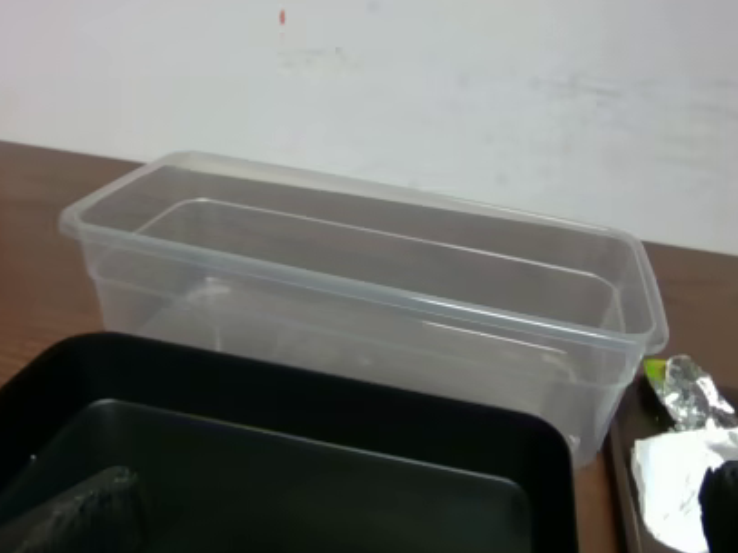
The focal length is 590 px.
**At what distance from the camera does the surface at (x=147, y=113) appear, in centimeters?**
Estimated at 63.7 centimeters.

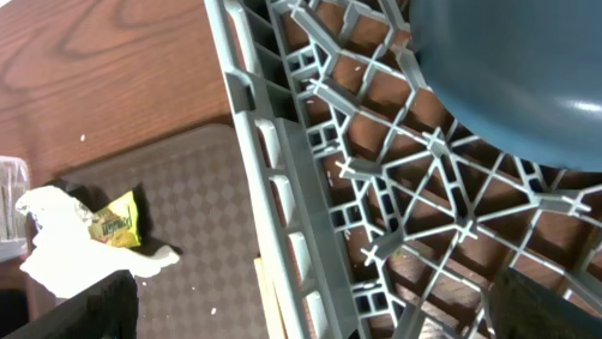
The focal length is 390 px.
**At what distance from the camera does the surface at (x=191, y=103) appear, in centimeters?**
Estimated at 38.6 centimeters.

